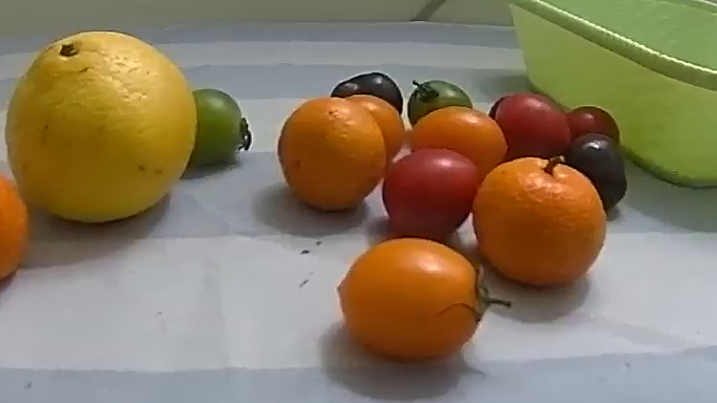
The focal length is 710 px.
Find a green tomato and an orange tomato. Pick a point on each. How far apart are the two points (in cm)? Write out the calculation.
Green tomato: at (219, 127), depth: about 26.3 cm
Orange tomato: at (411, 299), depth: about 17.3 cm
Offset in the image plane: about 8.2 cm
Depth offset = 26.3 - 17.3 = 9.0 cm
Straight-line distance = sqrt(offset in the image plane^2 + depth offset^2) = sqrt(8.2^2 + 9.0^2) = 12.2 cm
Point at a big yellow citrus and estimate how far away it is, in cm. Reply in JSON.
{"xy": [101, 127], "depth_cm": 21.2}
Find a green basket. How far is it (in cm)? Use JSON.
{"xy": [691, 117], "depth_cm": 24.0}
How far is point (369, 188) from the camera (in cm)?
23.8
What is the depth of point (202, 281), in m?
0.21
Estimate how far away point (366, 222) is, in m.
0.24
